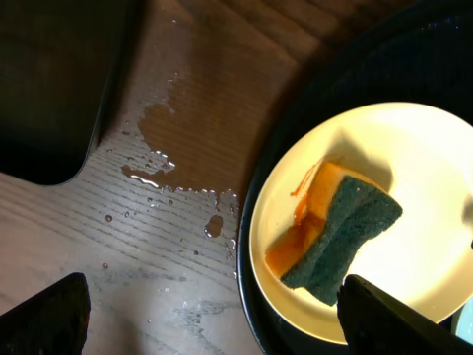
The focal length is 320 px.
### Compute the displacement from the fingertips to the tray at 427,59 in the end-effector frame. Answer in inches.
5.6 inches right; 2.0 inches up; 6.1 inches forward

### Give me the depth of the yellow plate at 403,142. Answer in inches.
8.8 inches

### Does the extended centerline of the gripper come within 2 inches of the yellow plate? Write 1 for yes and 0 for no.
0

